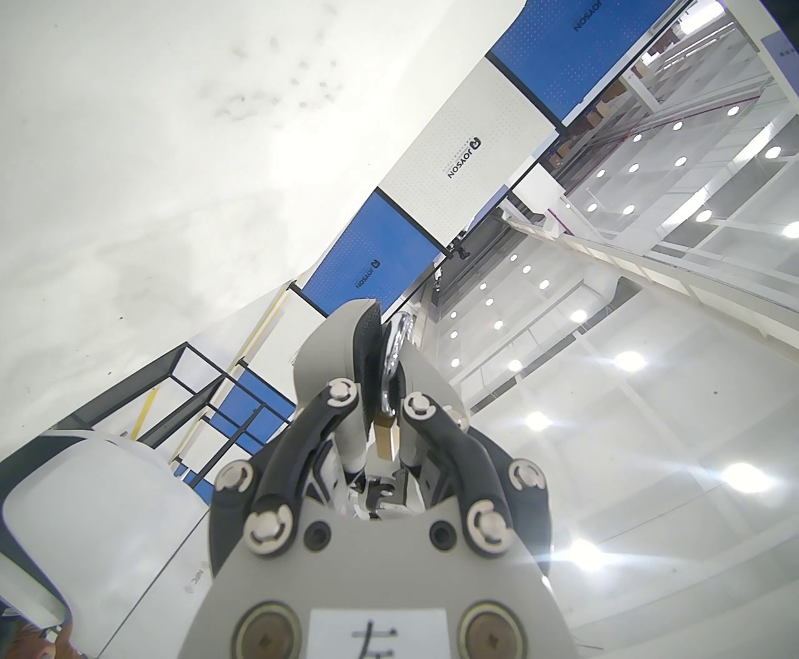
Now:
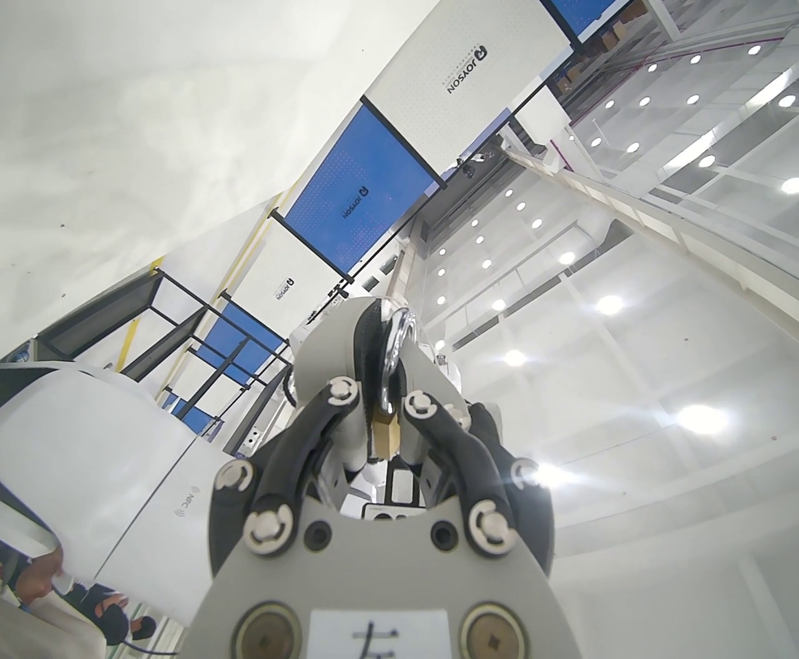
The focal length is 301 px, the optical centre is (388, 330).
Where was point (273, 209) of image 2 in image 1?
[292, 282]
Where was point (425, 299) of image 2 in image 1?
[439, 361]
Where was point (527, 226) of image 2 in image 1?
[535, 288]
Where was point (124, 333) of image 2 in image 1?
[143, 402]
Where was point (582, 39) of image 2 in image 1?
[566, 123]
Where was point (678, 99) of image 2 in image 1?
[666, 162]
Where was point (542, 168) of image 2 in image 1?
[543, 234]
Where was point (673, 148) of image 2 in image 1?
[668, 207]
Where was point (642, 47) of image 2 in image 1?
[625, 121]
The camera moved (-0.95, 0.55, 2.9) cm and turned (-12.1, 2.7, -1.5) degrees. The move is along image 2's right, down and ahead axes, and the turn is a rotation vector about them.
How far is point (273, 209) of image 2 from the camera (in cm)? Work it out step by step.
In image 1: (292, 282)
Lens distortion: small
With the camera's turn undone = (292, 282) rotated by (12.1, -2.7, 1.5) degrees = (272, 209)
Shift in x = 272 - 273 = -1 px, too small to triangulate
Estimated depth: about 344.0 cm
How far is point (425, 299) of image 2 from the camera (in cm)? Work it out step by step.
In image 1: (439, 361)
Lens distortion: small
With the camera's turn undone = (439, 361) rotated by (12.1, -2.7, 1.5) degrees = (424, 298)
Shift in x = 424 - 425 = -1 px, too small to triangulate
Estimated depth: about 1168.1 cm
